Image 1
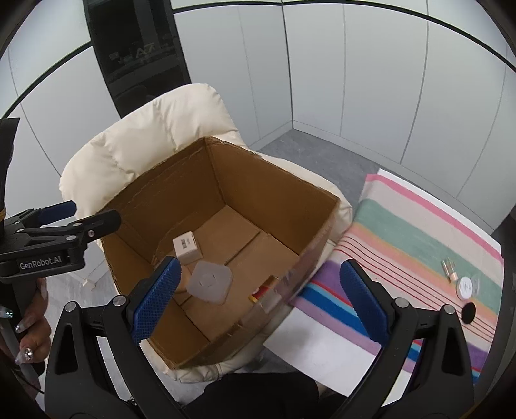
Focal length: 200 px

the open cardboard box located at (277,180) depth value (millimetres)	304
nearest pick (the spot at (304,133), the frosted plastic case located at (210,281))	frosted plastic case located at (210,281)
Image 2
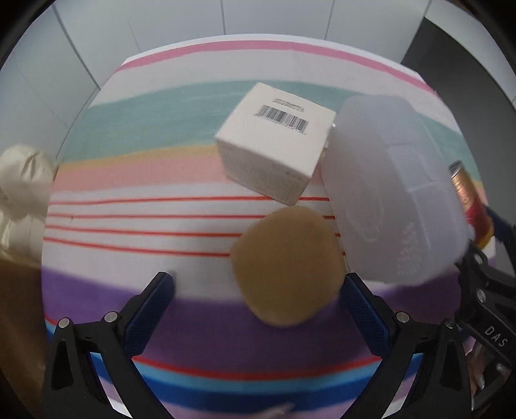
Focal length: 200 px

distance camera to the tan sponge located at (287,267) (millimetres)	102
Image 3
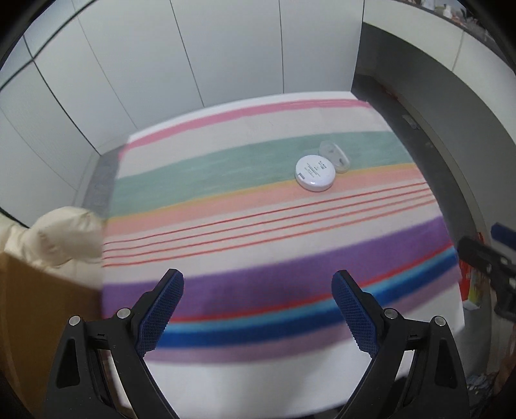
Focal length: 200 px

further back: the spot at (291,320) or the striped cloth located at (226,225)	striped cloth located at (226,225)
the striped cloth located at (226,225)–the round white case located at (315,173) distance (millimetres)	136
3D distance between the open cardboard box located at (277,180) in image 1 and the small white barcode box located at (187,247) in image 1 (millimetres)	245
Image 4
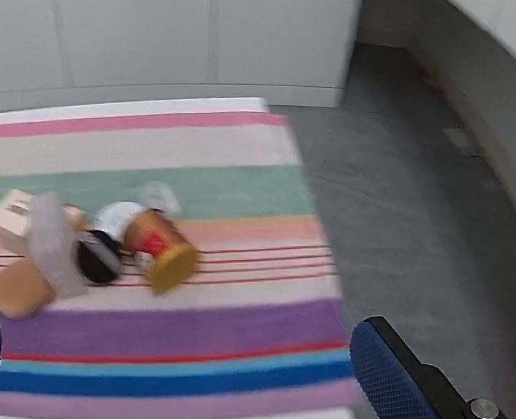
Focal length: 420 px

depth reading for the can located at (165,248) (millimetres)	368
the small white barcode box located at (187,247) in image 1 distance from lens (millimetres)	402
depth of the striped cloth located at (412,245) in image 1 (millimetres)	341
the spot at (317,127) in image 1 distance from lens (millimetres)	1361
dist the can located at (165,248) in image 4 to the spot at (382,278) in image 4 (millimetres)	746
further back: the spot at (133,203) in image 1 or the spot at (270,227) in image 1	spot at (270,227) in image 1
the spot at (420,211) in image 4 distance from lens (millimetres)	1156
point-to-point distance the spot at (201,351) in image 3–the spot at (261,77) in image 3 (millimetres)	1139
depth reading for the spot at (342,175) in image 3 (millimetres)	268
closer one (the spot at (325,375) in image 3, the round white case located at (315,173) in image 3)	spot at (325,375) in image 3
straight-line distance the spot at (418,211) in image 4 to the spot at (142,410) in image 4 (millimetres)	1019
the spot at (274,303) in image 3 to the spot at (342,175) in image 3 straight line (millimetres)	200
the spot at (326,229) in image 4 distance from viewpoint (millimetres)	1069
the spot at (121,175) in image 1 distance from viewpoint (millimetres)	408
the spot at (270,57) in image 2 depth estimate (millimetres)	175
